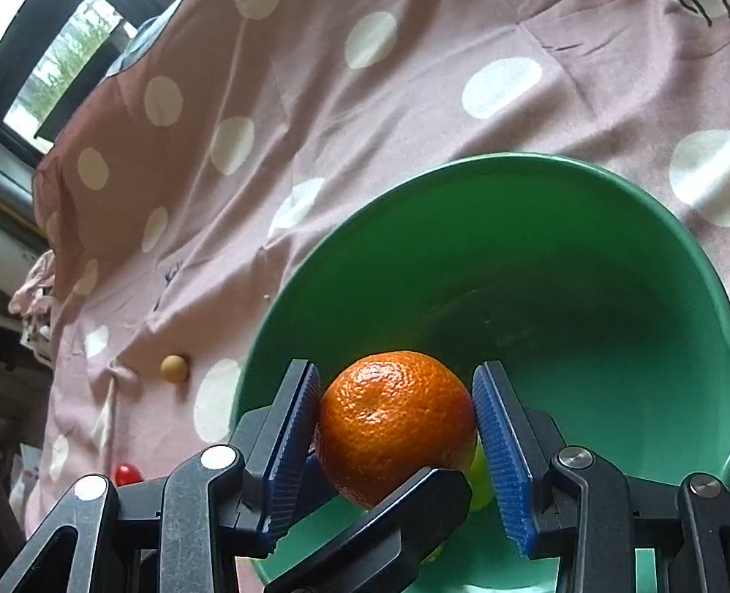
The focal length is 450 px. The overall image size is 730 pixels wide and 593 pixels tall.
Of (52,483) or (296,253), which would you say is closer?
(296,253)

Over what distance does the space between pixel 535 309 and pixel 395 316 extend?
0.075 metres

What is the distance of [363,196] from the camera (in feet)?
1.125

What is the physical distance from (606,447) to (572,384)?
1.35 inches

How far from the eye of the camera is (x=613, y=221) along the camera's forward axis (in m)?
0.152

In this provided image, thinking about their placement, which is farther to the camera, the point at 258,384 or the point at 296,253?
the point at 296,253

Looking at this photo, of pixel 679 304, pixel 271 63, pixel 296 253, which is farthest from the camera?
pixel 271 63

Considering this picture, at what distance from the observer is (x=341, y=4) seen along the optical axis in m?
0.420

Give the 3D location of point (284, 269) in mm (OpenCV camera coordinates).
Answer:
(-59, -19, 326)

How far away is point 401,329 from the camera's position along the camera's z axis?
246 mm

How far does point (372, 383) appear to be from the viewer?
4.54 inches

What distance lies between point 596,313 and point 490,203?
0.071m

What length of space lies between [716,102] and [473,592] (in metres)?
0.303

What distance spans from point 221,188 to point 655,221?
45.9 cm

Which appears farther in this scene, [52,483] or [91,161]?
[91,161]

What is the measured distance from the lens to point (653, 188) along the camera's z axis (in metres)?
0.203

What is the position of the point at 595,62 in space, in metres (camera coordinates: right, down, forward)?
(0.165, -0.167, 0.262)

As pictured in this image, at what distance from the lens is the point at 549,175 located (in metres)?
0.163

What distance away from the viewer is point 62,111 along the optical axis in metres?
1.135

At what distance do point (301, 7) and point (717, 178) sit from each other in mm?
458

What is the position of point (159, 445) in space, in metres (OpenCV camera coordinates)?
(-0.192, 0.141, 0.374)

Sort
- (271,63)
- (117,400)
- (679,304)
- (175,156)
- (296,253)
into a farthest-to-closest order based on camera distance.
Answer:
(175,156)
(271,63)
(117,400)
(296,253)
(679,304)

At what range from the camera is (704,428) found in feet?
0.381
